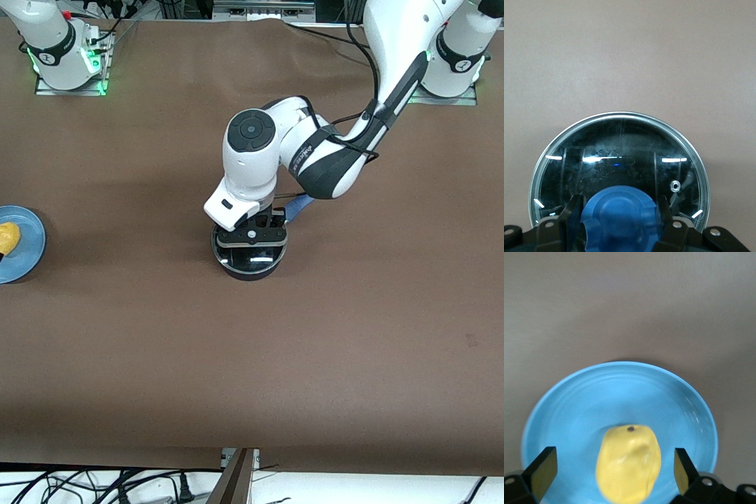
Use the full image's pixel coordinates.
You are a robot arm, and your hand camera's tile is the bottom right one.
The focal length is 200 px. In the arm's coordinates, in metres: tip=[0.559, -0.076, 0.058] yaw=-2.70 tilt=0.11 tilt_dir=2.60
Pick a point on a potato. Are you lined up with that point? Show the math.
Potato: pixel (628, 462)
Going straight down, the gripper lands at: (617, 437)
Error right in the image ≈ 0.009 m
Error up in the image ≈ -0.018 m
Image right, in the arm's axes = (cos(yaw), sin(yaw)) = (cos(-2.70), sin(-2.70)) = (-0.904, -0.427)
Image up, in the arm's axes = (-sin(yaw), cos(yaw)) = (0.427, -0.904)
Move = error right × image right + error up × image up = 0.009 × (-0.904, -0.427) + (-0.018) × (0.427, -0.904) = (-0.016, 0.012) m
Goal = tip + move = (0.559, -0.076) + (-0.016, 0.012) = (0.543, -0.064) m
Length of the move = √((-0.016)² + 0.012²) = 0.02000 m
Lined up (within 0.02 m)? 0.02000 ≥ 0.02, so no
